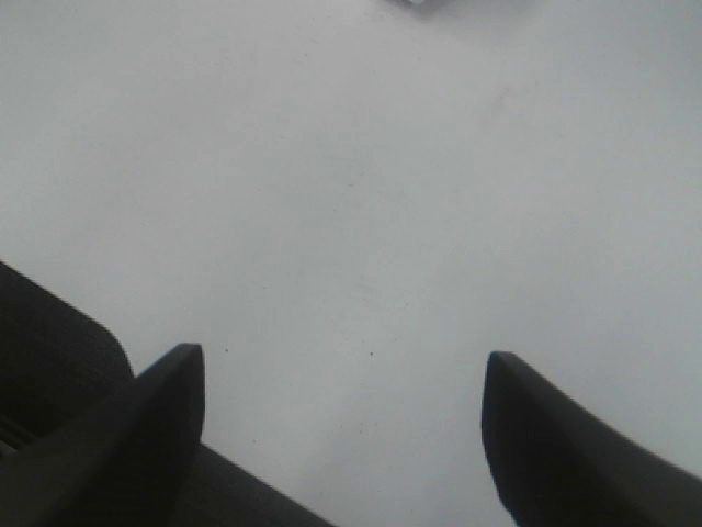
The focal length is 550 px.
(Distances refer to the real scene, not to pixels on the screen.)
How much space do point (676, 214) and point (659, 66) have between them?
5.19 inches

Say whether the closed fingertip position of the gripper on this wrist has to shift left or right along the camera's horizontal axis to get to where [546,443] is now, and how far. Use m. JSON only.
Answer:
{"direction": "right", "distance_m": 0.035}

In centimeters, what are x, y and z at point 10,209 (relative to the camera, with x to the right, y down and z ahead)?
(-19.9, -1.9, 32.3)

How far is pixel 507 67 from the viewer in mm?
426

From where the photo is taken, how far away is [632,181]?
1.363 feet

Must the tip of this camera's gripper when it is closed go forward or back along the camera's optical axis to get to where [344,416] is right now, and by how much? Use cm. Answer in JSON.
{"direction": "forward", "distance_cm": 20.2}

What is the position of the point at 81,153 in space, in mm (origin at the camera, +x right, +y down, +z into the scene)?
(-166, -55, 341)

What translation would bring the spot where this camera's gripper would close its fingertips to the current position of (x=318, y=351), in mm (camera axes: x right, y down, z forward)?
(-20, 35, 210)

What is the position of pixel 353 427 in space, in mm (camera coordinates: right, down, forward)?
(1, 108, 321)

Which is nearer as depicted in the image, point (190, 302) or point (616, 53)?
point (190, 302)

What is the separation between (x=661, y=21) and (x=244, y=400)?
0.457m

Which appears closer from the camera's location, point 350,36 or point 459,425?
point 459,425

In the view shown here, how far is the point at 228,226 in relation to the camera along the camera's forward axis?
0.345 m

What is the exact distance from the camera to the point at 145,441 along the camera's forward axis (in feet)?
0.313

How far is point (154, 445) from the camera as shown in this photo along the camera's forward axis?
3.93 inches

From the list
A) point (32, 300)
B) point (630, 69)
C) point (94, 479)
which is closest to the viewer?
point (94, 479)

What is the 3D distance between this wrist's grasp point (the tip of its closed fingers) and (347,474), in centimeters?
21.7

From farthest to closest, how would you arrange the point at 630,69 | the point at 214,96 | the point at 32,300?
1. the point at 630,69
2. the point at 214,96
3. the point at 32,300

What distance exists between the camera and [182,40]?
1.240 feet

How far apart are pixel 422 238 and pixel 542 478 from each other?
26.9 centimetres

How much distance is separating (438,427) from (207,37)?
0.980 ft

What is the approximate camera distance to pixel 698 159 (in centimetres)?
43.5

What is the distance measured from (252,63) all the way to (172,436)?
1.051ft

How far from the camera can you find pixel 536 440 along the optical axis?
105 mm

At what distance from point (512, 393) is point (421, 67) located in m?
0.336

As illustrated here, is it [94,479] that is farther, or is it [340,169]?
[340,169]

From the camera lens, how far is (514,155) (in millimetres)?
402
